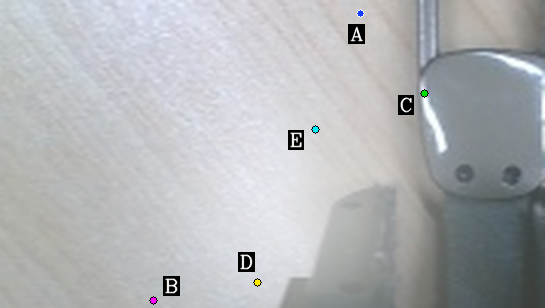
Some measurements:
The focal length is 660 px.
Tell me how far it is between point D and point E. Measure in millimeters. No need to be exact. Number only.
28
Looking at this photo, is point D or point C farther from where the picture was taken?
point D
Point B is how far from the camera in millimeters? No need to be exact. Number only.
117
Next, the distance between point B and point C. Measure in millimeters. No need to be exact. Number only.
59
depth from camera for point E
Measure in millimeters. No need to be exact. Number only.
106
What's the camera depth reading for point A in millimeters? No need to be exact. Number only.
101
